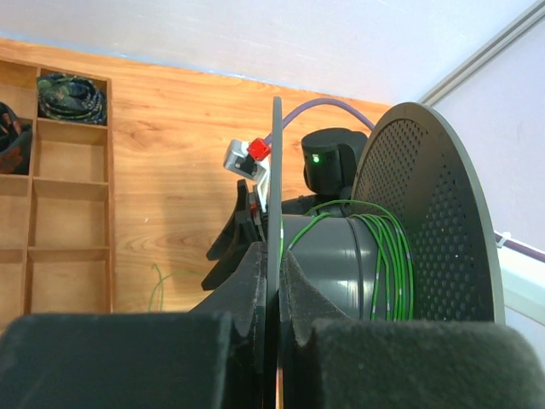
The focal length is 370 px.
nearest pick (the surface at (477,365), the surface at (271,88)): The surface at (477,365).
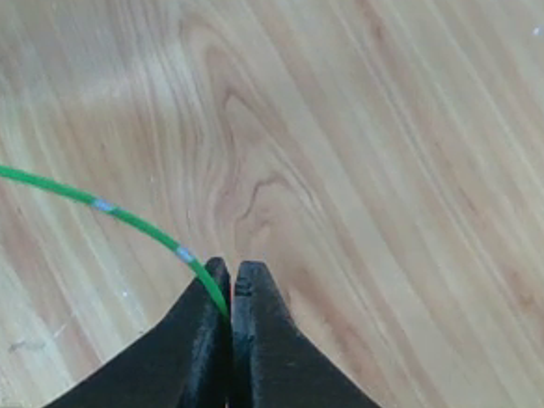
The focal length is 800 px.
nearest pick (the surface at (436,189), the surface at (187,407)): The surface at (187,407).
